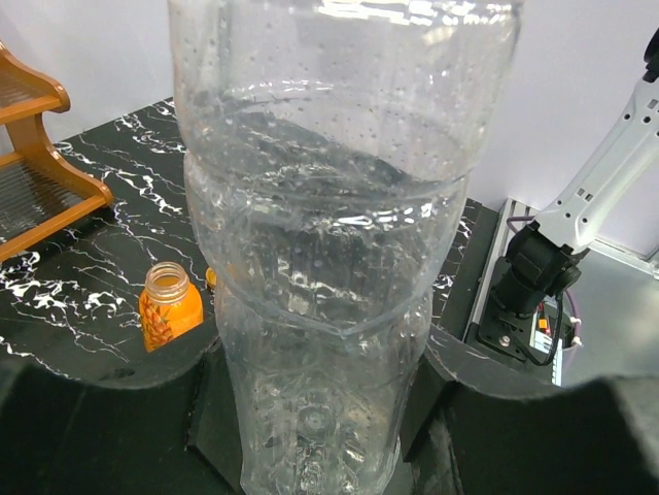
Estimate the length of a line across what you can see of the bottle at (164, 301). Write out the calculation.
Physical size ≈ 5.8 cm
Edge pixels: (140, 315), (193, 285)
Size in pixels = √((193 − 140)² + (315 − 285)²) = 61 px
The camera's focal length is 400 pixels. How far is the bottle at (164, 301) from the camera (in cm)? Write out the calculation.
Distance from the camera = focal length × physical size / size in pixels = 400 × 5.8 / 61 = 38.0 cm
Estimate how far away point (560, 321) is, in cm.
53.1
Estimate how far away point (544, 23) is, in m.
0.62
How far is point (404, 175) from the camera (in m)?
0.08
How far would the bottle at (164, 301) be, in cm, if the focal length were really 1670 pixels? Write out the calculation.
Distance from the camera = focal length × physical size / size in pixels = 1670 × 5.8 / 61 = 158.8 cm
